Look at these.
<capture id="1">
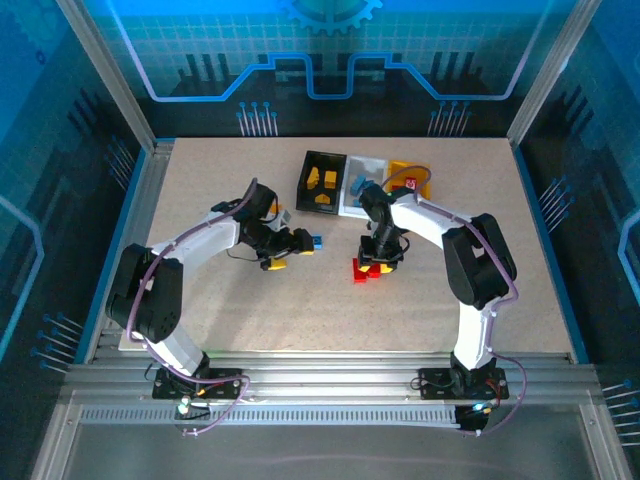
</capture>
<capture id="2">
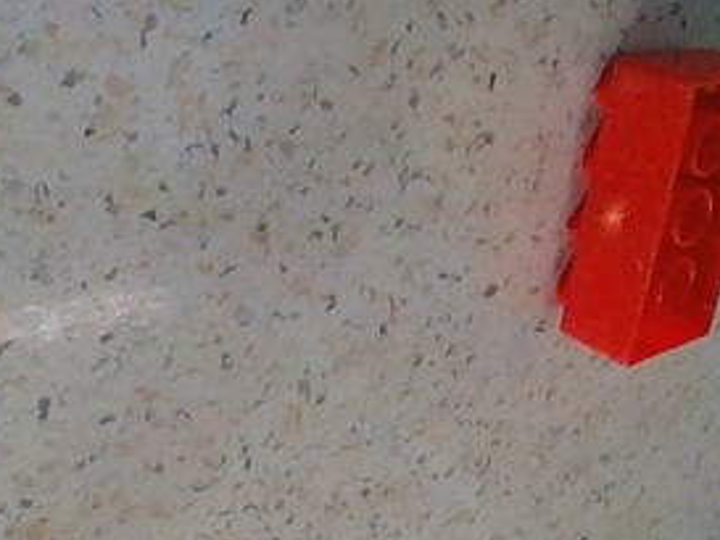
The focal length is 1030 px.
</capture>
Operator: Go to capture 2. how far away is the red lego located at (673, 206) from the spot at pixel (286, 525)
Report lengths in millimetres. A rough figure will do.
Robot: 103 mm
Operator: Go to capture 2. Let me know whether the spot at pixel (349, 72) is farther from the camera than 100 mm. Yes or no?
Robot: Yes
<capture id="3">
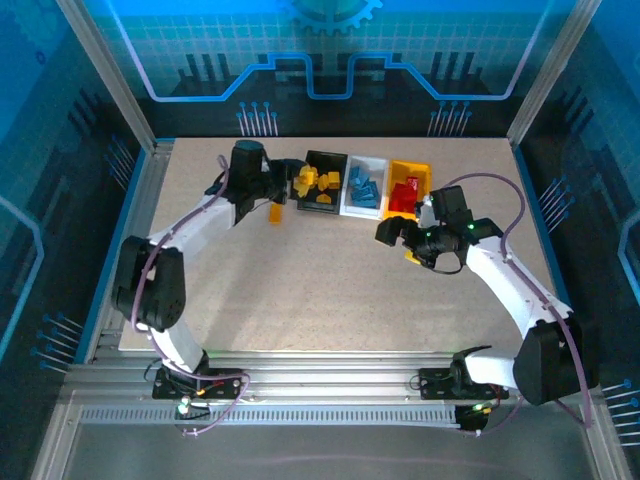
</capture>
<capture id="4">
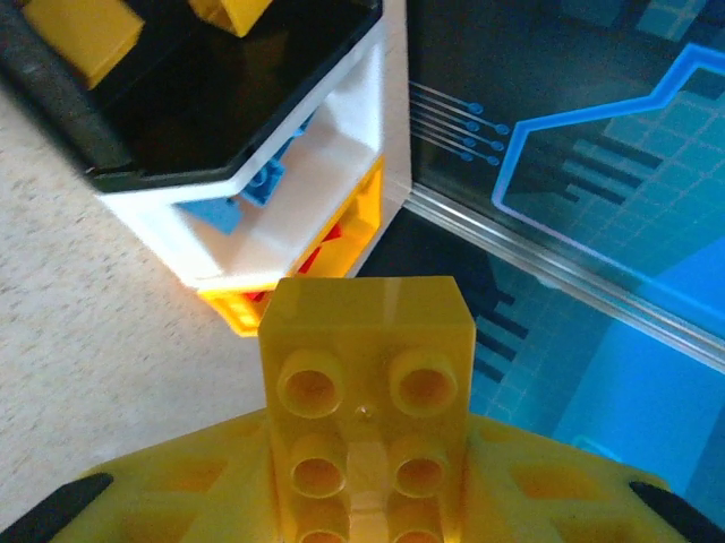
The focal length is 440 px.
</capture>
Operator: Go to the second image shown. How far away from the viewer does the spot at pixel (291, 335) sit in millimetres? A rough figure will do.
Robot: 193 mm
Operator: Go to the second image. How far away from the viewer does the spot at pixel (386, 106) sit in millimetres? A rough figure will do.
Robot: 186 mm
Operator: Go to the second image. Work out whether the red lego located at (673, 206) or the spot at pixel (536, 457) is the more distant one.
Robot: The spot at pixel (536, 457)
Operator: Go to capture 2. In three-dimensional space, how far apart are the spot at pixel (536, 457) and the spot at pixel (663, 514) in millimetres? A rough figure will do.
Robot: 87 mm
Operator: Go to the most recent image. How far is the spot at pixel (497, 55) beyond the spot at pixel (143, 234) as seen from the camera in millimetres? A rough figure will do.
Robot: 210 mm
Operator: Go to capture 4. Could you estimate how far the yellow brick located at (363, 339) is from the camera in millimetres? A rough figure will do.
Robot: 68 mm
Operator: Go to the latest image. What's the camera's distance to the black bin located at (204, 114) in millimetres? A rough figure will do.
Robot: 216 mm
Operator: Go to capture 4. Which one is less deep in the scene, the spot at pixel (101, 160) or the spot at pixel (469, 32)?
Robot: The spot at pixel (101, 160)
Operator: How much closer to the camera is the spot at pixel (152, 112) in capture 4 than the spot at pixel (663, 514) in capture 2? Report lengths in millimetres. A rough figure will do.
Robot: 115 mm
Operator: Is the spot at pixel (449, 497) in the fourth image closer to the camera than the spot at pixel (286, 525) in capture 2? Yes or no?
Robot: Yes
